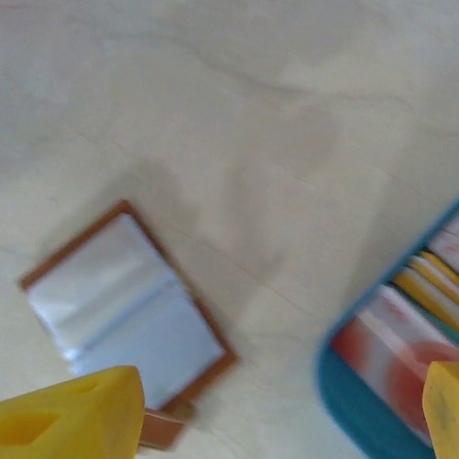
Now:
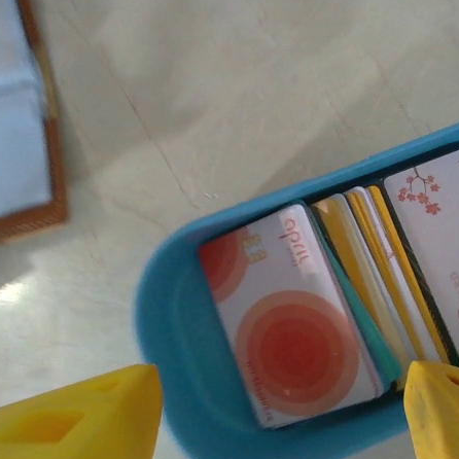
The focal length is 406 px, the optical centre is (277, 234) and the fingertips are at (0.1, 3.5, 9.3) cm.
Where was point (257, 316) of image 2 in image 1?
[391, 371]
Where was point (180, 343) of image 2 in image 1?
[350, 412]
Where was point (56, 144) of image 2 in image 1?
[207, 313]
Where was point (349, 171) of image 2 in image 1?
[407, 252]
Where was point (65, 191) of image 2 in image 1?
[226, 342]
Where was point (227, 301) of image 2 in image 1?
[367, 369]
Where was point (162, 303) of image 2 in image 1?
[327, 389]
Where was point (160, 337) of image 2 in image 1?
[337, 412]
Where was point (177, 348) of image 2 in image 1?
[350, 416]
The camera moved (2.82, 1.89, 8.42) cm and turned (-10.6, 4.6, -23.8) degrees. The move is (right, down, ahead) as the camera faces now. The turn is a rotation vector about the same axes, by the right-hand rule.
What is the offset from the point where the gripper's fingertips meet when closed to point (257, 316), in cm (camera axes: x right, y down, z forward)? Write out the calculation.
In image 1: (391, 371)
Lens distortion: small
Corrected for the turn = (391, 371) rotated by (10.6, -4.6, 23.8) degrees = (307, 317)
Disparity in x = 307 - 257 = 50 px
Pixels from centre = 307 - 277 = 30 px
Depth = (focal length * move right - pixels from centre * move ahead) / disparity = (406 * 2.82 - 30 * 8.42) / 50 = (1144.92 - 252.6) / 50 = 892.32 / 50 = 17.8 cm
Right of the camera = (x - centre x) * depth / focal length = (257 - 277) * 17.8 / 406 = -0.9 cm
Down from the camera = (y - centre y) * depth / focal length = (316 - 234) * 17.8 / 406 = 3.6 cm
Offset = (right, down, depth) - fingertips = (-0.9, 3.6, 17.8) - (0.1, 3.5, 9.3) = (-1.0, 0.1, 8.5) cm
Between the fingers? no
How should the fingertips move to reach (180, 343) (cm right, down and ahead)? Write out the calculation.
In image 1: (350, 412)
Lens distortion: small
Corrected for the turn = (350, 412) rotated by (10.6, -4.6, 23.8) degrees = (256, 336)
Disparity in x = 256 - 180 = 76 px
Pixels from centre = 256 - 277 = -21 px
Depth = (focal length * move right - pixels from centre * move ahead) / disparity = (406 * 2.82 - (-21) * 8.42) / 76 = (1144.92 - (-176.82)) / 76 = 1321.74 / 76 = 17.4 cm
Right of the camera = (x - centre x) * depth / focal length = (180 - 277) * 17.4 / 406 = -4.2 cm
Down from the camera = (y - centre y) * depth / focal length = (343 - 234) * 17.4 / 406 = 4.7 cm
Offset = (right, down, depth) - fingertips = (-4.2, 4.7, 17.4) - (0.1, 3.5, 9.3) = (-4.3, 1.2, 8.1) cm
Between the fingers? no
